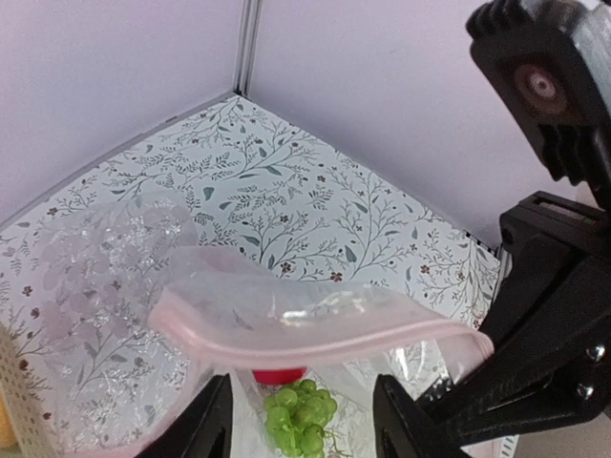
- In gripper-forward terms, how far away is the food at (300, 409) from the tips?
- ~9.5cm
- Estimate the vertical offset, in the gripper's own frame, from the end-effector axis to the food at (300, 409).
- 16.5cm down
